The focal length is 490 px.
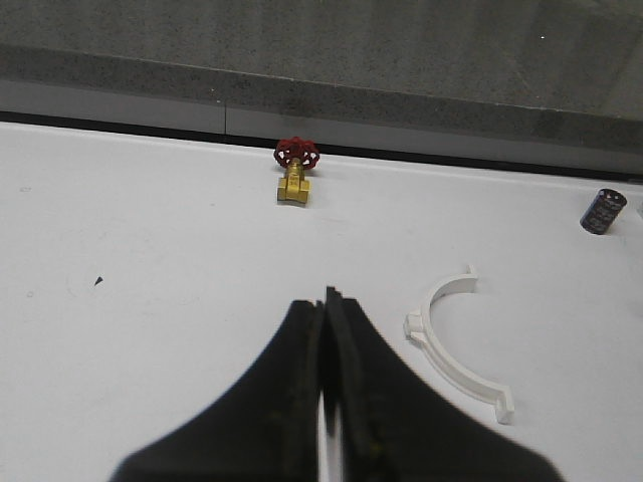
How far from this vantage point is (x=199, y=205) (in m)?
0.52

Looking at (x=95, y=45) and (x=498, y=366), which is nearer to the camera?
(x=498, y=366)

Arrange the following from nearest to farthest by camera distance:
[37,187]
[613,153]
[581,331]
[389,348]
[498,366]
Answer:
[389,348], [498,366], [581,331], [37,187], [613,153]

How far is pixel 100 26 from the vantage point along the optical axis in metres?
0.58

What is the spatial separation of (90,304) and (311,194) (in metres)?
0.25

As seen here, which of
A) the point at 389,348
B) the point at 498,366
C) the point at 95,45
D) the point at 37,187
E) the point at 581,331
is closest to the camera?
the point at 389,348

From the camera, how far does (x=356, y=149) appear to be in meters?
0.62

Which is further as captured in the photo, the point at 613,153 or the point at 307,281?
the point at 613,153

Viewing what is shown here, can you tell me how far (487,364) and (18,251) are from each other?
41.7 centimetres

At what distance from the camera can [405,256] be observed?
1.648 feet

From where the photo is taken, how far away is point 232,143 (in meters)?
0.61

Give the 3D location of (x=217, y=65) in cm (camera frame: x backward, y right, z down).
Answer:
(-55.0, -11.6, -17.0)

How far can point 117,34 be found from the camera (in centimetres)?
57.1

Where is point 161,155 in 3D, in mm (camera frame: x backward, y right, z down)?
(-572, -186, -74)

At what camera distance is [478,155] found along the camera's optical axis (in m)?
0.63

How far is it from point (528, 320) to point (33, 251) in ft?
1.48

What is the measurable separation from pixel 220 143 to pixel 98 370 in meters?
0.32

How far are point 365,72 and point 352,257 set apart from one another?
238 mm

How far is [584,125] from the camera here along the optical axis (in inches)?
23.51

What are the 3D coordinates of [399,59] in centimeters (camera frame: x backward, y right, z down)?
(-62.6, 9.7, -20.1)

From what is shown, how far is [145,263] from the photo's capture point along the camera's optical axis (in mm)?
446

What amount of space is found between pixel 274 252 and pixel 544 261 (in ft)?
0.93
